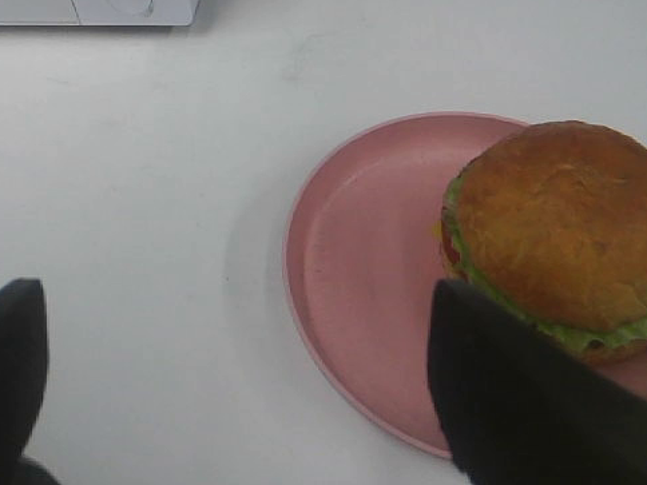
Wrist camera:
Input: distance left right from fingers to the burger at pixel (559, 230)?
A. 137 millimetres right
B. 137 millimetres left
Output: A
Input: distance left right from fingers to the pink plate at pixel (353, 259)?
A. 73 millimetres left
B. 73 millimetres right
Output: B
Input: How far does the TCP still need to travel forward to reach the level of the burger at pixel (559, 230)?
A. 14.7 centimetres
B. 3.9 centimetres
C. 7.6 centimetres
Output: A
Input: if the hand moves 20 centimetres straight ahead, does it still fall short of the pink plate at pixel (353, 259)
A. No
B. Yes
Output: B
